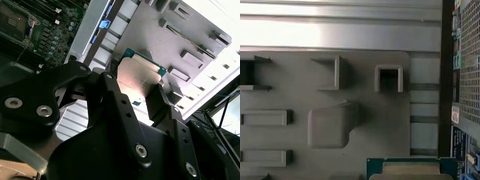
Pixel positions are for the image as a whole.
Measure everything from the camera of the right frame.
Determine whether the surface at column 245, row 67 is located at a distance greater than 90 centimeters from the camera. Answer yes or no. no
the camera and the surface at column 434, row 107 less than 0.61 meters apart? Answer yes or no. yes
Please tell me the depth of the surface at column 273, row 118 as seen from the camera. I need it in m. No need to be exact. 0.37
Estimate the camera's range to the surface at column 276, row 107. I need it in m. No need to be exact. 0.38
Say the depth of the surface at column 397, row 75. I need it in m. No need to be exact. 0.35
